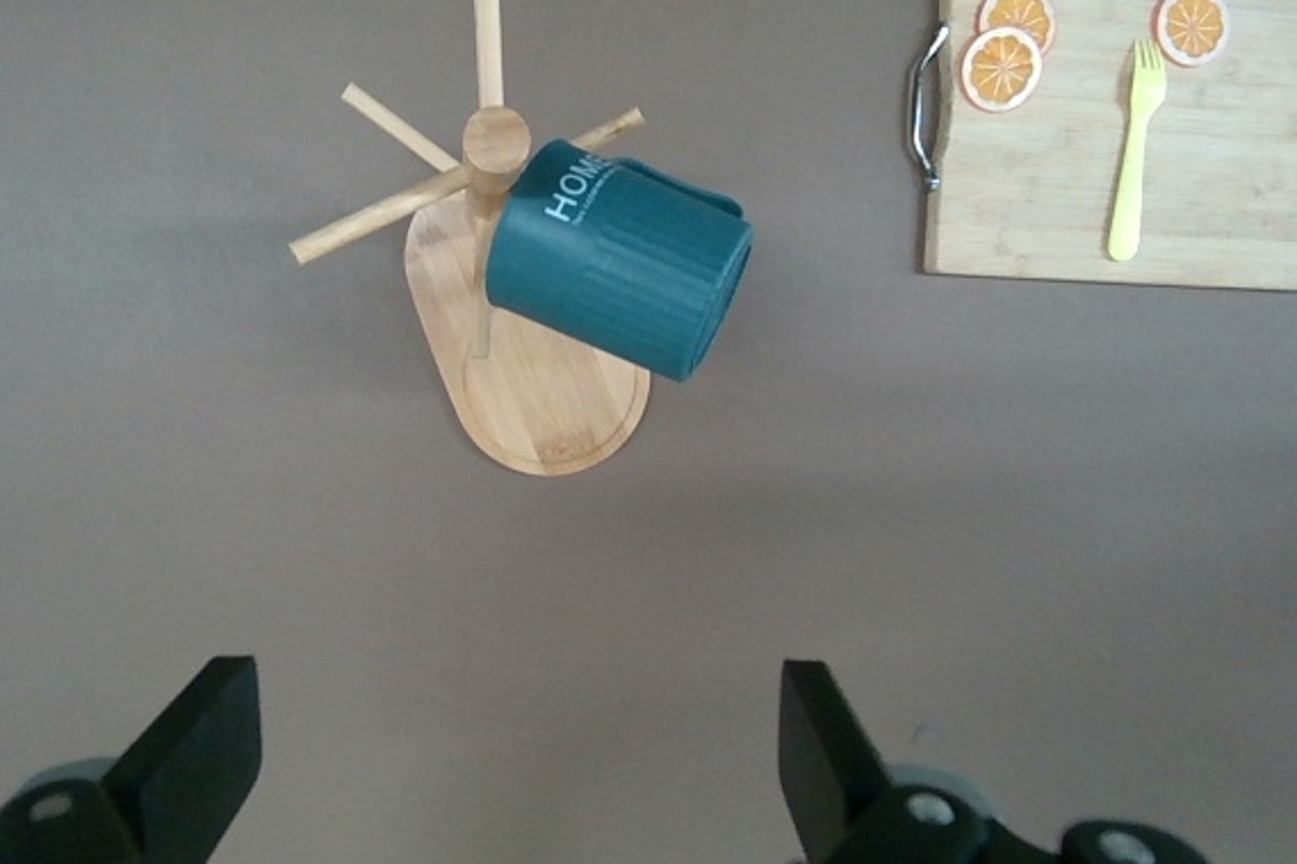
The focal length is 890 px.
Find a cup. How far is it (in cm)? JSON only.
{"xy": [616, 254], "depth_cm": 36.3}
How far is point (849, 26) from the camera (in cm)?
62.5
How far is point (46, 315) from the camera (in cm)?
57.5
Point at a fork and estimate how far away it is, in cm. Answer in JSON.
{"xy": [1147, 83], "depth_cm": 63.4}
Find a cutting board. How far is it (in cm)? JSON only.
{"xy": [1020, 208], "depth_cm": 63.5}
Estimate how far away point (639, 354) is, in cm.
38.4
